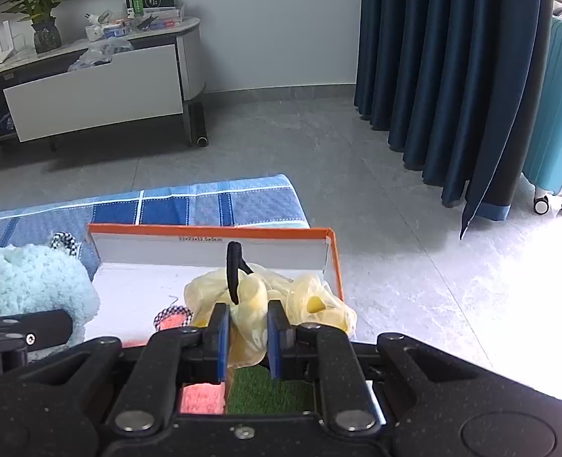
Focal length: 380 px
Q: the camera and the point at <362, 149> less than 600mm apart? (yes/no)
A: No.
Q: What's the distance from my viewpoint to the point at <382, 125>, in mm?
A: 1434mm.
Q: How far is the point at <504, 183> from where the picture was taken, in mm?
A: 890mm.
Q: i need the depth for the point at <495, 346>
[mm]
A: 704mm.
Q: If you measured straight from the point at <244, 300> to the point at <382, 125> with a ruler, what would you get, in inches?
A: 56.5in.
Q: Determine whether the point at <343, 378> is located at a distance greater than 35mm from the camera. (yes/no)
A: Yes.
